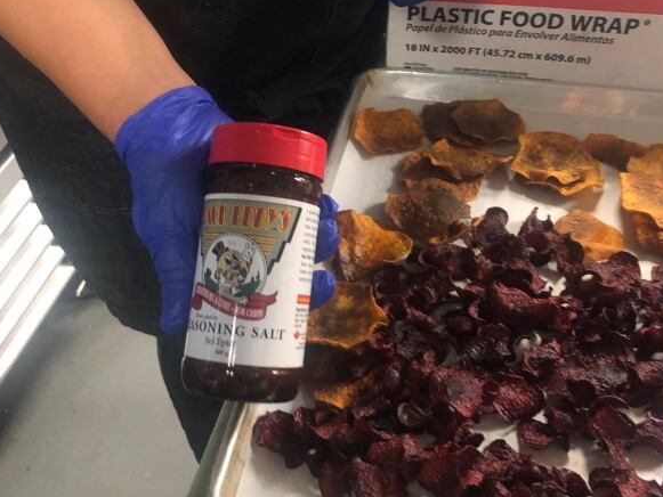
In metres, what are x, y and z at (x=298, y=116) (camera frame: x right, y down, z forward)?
(-0.04, -0.16, 0.85)

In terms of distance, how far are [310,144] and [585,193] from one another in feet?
1.42

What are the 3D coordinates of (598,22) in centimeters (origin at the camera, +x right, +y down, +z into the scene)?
(30, -25, 82)

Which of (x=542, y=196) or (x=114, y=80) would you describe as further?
(x=542, y=196)

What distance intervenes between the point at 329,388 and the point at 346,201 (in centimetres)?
26

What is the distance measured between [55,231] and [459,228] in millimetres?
509

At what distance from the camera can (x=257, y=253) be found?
528mm

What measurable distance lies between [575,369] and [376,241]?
0.23 metres

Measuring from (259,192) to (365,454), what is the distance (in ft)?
0.80

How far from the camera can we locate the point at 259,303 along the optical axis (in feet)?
1.73

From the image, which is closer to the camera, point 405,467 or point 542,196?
point 405,467

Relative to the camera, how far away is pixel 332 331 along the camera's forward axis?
687 millimetres

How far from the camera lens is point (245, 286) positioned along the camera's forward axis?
1.73 feet

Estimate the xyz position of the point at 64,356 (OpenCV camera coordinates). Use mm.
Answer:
(-599, 242, 1608)

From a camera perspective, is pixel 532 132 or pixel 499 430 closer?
pixel 499 430

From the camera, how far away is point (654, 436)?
63 cm

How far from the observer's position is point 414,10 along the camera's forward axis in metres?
0.84

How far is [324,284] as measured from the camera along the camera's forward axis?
66 cm

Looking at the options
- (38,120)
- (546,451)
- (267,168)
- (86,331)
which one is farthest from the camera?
(86,331)

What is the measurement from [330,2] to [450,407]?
0.45m

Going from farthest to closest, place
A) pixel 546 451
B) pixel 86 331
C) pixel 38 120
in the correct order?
pixel 86 331
pixel 38 120
pixel 546 451

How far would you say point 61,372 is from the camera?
1583 mm

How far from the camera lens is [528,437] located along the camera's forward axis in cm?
63
